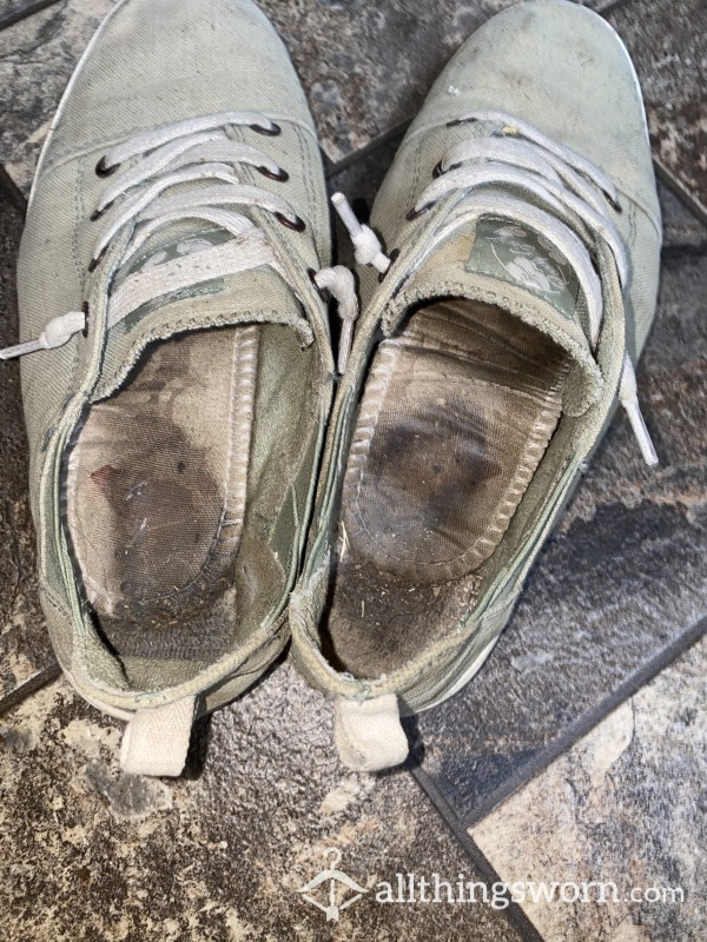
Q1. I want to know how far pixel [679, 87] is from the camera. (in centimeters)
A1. Around 56.3 cm

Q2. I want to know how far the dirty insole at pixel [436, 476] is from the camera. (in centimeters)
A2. Around 48.7 cm

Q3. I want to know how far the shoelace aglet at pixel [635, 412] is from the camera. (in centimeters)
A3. Around 47.2 cm

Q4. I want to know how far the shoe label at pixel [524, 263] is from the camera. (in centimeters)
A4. Around 44.7 cm

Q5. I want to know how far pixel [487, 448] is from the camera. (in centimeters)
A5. Around 48.8 cm

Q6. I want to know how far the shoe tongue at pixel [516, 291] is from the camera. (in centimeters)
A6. Around 43.5 cm

